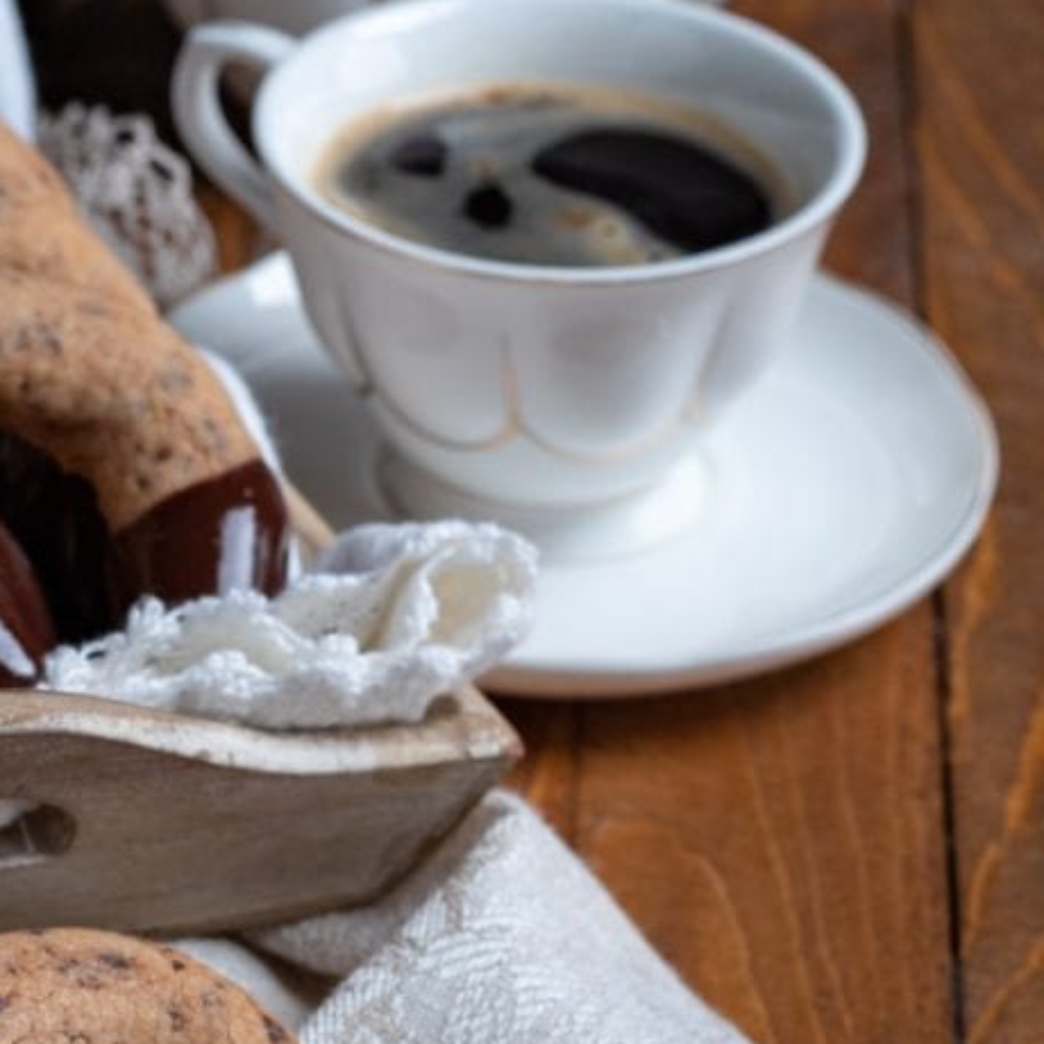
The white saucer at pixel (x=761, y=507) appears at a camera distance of 84.9 centimeters.
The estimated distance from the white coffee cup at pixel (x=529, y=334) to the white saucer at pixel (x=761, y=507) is 6.7 centimeters.
